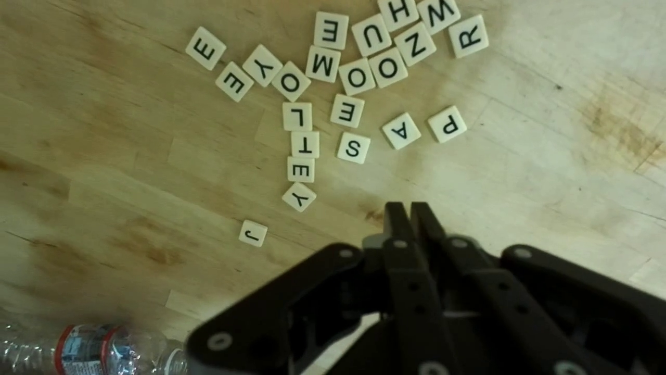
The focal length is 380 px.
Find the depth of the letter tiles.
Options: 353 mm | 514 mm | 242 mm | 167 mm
242 mm
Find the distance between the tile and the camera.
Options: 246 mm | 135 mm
246 mm
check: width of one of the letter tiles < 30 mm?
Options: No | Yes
Yes
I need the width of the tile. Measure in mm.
19 mm
